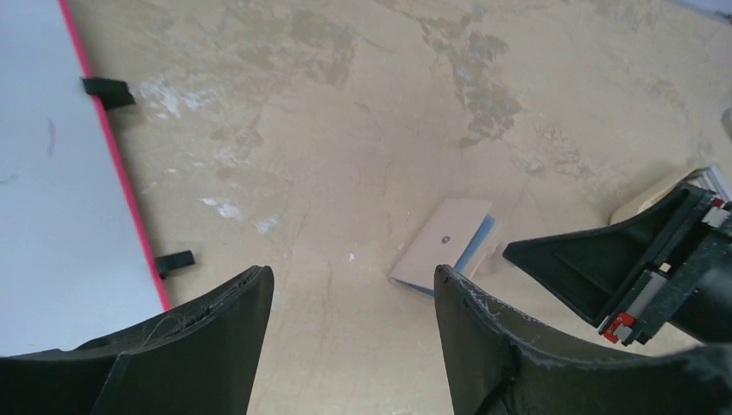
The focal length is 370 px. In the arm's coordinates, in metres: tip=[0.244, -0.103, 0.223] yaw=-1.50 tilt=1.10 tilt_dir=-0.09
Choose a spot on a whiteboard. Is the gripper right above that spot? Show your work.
Whiteboard: pixel (79, 280)
Where the gripper would land: (292, 289)
Error right in the picture ≈ -0.148 m
Error up in the picture ≈ 0.001 m
Picture right, in the arm's axes = (cos(yaw), sin(yaw)) = (cos(-1.50), sin(-1.50)) = (0.071, -0.997)
Picture up, in the arm's axes = (-sin(yaw), cos(yaw)) = (0.997, 0.071)
Move = error right × picture right + error up × picture up = -0.148 × (0.071, -0.997) + 0.001 × (0.997, 0.071) = (-0.010, 0.148) m
Goal = tip + move = (0.244, -0.103) + (-0.010, 0.148) = (0.234, 0.045) m
Distance to move = √((-0.010)² + 0.148²) = 0.148 m
Lined up (within 0.02 m)? 0.148 ≥ 0.02, so no
